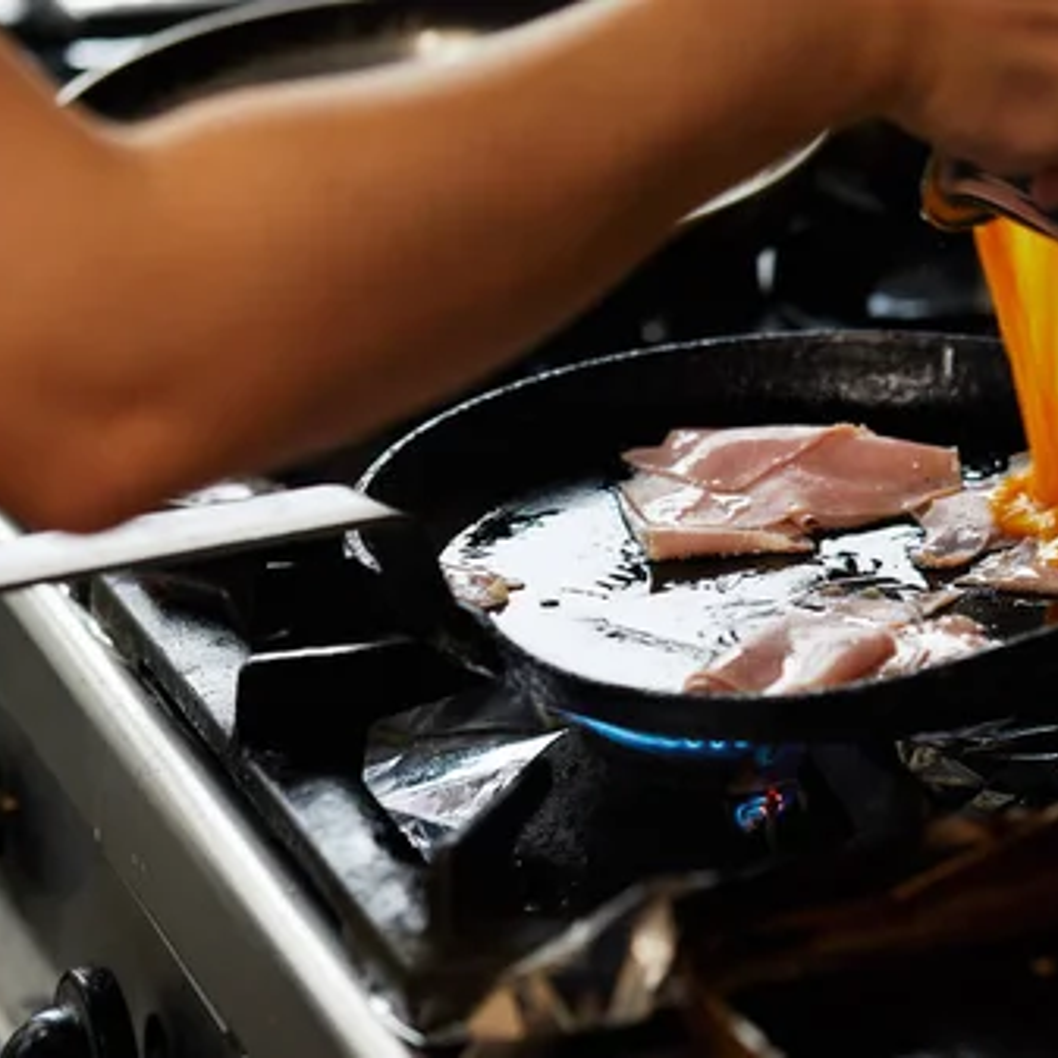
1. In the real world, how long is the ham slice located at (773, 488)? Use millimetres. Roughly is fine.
98
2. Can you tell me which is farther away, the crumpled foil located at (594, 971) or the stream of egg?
stream of egg
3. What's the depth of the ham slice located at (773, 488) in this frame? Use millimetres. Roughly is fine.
1043
